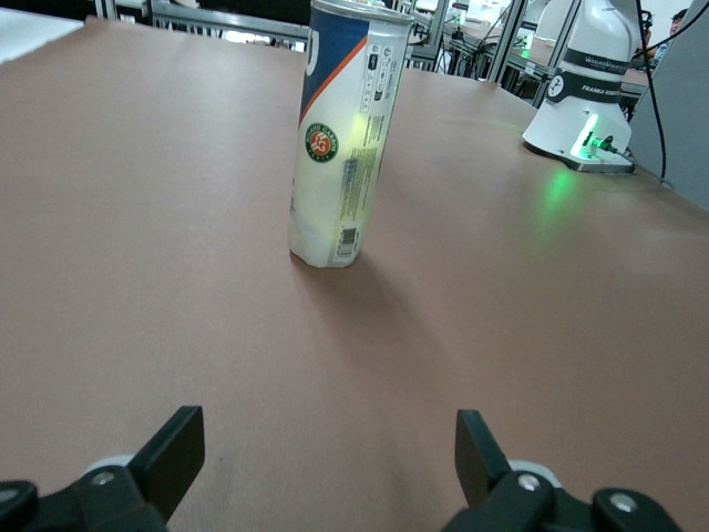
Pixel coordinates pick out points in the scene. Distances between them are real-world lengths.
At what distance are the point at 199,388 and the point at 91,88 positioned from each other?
2.144 feet

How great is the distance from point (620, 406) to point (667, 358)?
0.100 meters

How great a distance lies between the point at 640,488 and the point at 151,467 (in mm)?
290

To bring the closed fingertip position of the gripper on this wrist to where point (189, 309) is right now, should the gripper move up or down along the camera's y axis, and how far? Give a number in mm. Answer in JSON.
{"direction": "up", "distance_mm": 33}

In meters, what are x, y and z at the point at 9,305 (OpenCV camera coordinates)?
(-0.242, 0.024, 0.296)

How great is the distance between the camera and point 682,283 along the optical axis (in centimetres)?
50.4

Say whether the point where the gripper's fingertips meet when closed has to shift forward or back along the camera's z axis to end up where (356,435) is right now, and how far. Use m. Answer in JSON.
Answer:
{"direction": "forward", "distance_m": 0.099}

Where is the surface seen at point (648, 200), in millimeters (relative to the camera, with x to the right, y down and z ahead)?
(500, -122, 732)

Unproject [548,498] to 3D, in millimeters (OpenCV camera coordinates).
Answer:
(45, 53, 100)

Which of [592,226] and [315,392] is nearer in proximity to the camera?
[315,392]

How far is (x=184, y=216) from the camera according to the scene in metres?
0.429

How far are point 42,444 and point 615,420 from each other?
364mm

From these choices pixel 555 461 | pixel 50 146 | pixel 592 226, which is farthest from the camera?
pixel 592 226

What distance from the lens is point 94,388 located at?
0.257 m

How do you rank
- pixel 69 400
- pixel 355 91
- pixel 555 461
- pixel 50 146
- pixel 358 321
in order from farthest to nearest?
1. pixel 50 146
2. pixel 358 321
3. pixel 355 91
4. pixel 555 461
5. pixel 69 400

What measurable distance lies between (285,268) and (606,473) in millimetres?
285

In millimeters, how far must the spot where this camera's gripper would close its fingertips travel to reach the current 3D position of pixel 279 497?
89

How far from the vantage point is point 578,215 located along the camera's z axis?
2.031 ft

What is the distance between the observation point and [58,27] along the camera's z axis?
0.979 meters

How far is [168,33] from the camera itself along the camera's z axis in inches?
44.80

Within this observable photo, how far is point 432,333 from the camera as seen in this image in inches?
13.89

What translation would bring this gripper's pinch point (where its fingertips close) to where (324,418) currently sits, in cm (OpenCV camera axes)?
(-1.1, 3.0, 10.5)

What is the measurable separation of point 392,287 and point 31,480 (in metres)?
0.280

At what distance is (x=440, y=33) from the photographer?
6.718 feet

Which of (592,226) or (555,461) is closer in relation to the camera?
(555,461)

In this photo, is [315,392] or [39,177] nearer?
[315,392]

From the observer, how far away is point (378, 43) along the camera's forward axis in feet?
0.949
